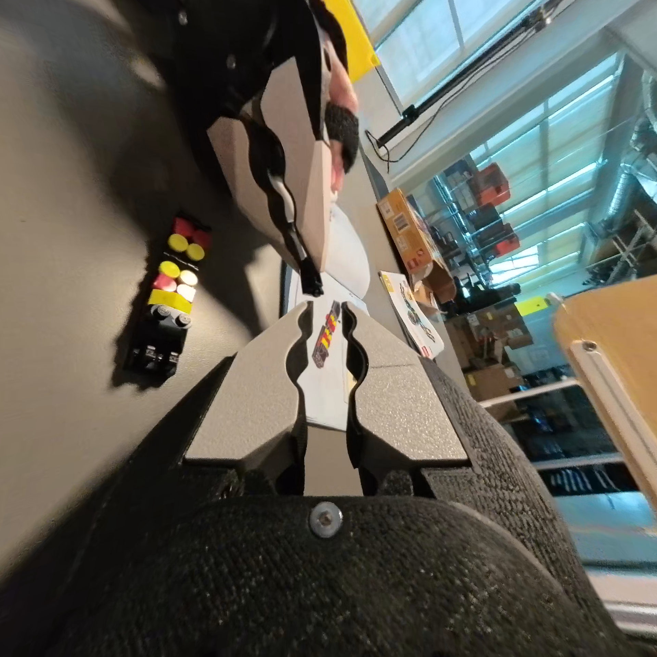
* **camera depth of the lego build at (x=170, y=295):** 11.3cm
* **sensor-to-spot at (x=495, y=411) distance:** 239.9cm
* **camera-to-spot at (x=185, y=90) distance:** 15.9cm
